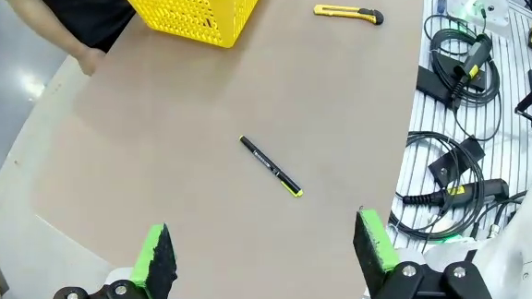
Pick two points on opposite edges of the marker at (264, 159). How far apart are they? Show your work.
Physical span ≈ 13.3 cm
Opposite edges: (241, 136), (300, 195)
Apparent span = sqrt((300 - 241)^2 + (195 - 136)^2) = 83 px
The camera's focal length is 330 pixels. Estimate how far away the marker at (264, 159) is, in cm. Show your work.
Depth = focal length * physical span / apparent span = 330 * 13.3 / 83 = 52.9 cm
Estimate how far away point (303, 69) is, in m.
0.59
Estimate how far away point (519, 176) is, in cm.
59.6
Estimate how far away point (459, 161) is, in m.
0.61
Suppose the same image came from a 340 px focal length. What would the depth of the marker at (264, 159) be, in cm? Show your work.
Depth = focal length * physical span / apparent span = 340 * 13.3 / 83 = 54.5 cm
